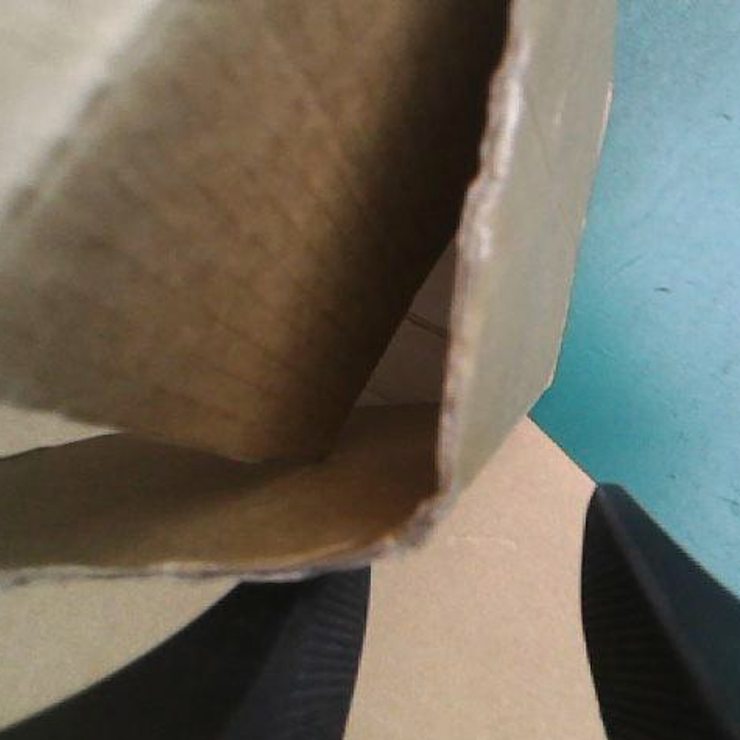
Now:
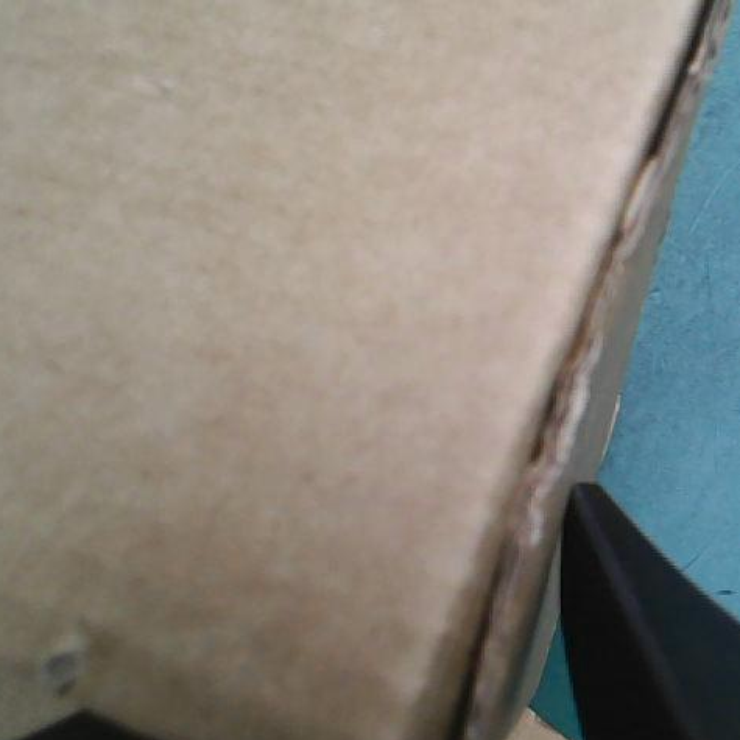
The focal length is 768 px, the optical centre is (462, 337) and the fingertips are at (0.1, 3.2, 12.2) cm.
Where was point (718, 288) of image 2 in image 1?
out of view
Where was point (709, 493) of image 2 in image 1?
[668, 194]
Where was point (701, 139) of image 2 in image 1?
out of view
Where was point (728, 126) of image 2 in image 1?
out of view
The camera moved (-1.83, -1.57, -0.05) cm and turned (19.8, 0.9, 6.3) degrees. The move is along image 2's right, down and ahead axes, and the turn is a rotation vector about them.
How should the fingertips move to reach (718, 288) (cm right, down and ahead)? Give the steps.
Same point in image 1: out of view, so can't triangulate
Depth ≈ 26.0 cm
Right of the camera = (x - centre x) * depth / focal length = (718 - 462) * 26.0 / 768 = 8.7 cm
Down from the camera = (y - centre y) * depth / focal length = (288 - 337) * 26.0 / 768 = -1.7 cm
From the fingertips = (right, down, depth) - fingertips = (8.7, -1.7, 26.0) - (0.1, 3.2, 12.2) = (8.6, -4.9, 13.8) cm
Between the fingers? no
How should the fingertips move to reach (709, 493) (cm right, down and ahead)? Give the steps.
Same point in image 1: (668, 194)
Lens distortion: small
Without the rotation = (668, 194) rotated by (-19.8, -0.9, -6.3) degrees = (651, 441)
Shift in x = 651 - 709 = -58 px
Pixels from centre = 651 - 462 = 189 px
Depth = (focal length * move right - pixels from centre * move ahead) / shift = (768 * (-1.83) - 189 * (-0.05)) / (-58) = (-1405.44 - (-9.45)) / (-58) = -1395.99 / (-58) = 24.1 cm
Right of the camera = (x - centre x) * depth / focal length = (709 - 462) * 24.1 / 768 = 7.8 cm
Down from the camera = (y - centre y) * depth / focal length = (493 - 337) * 24.1 / 768 = 4.9 cm
From the fingertips = (right, down, depth) - fingertips = (7.8, 4.9, 24.1) - (0.1, 3.2, 12.2) = (7.7, 1.7, 11.9) cm
Between the fingers? no
